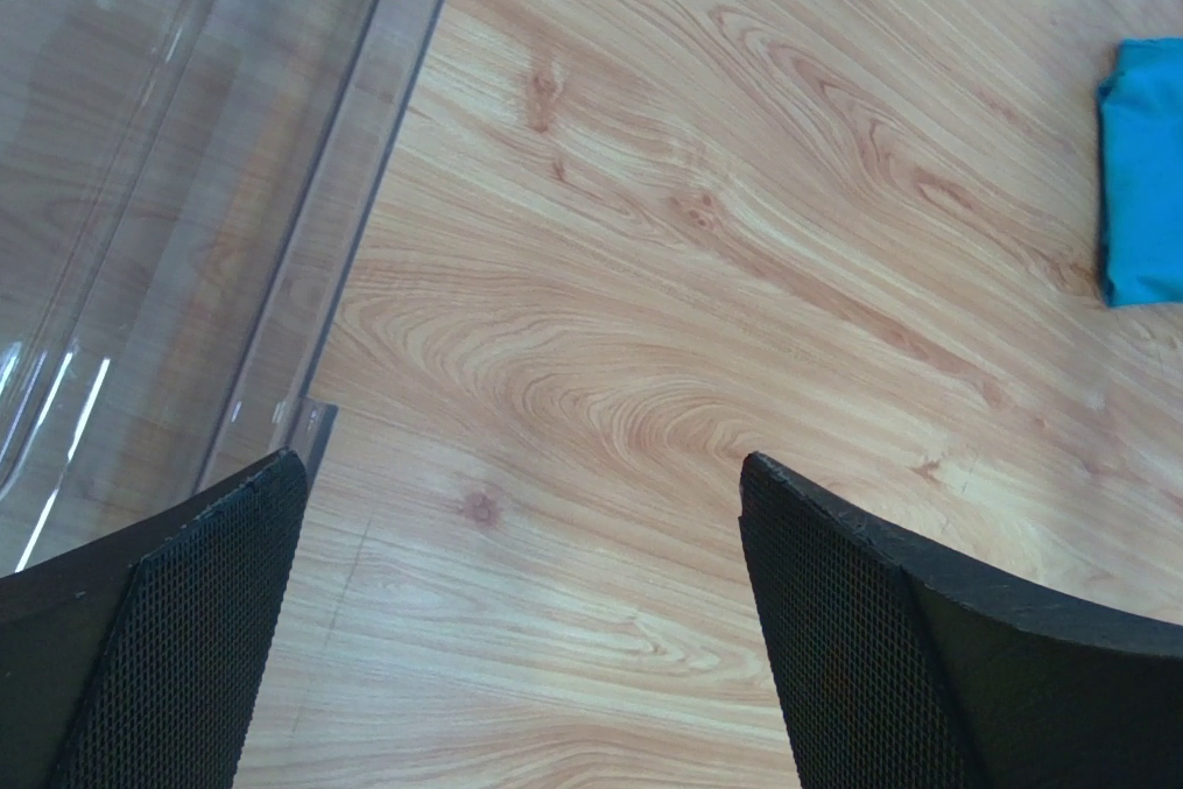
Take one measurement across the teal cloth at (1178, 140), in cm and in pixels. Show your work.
Real span ≈ 18.7 cm
Endpoints: (1178, 38), (1180, 300)
Apparent span = √((1180 − 1178)² + (300 − 38)²) = 262 px
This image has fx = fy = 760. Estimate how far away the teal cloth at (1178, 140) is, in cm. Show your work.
Depth = focal length × real span / apparent span = 760 × 18.7 / 262 = 54.2 cm
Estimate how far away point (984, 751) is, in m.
0.071
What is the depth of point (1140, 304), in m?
0.523
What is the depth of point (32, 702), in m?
0.068
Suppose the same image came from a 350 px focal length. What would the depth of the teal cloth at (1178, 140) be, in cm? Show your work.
Depth = focal length × real span / apparent span = 350 × 18.7 / 262 = 25.0 cm
